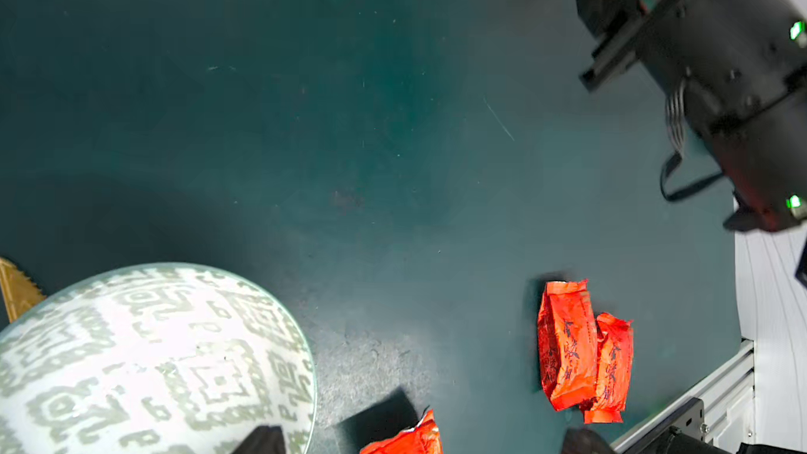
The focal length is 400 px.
If this photo were rotated a quarter turn clockwise, which part would the red tea bag at [616, 336] end up in, bottom or top?
bottom
Would a gripper starting at the right edge of the image have less or more risk of hitting the patterned bowl at [115, 392] than one at the left edge?
less
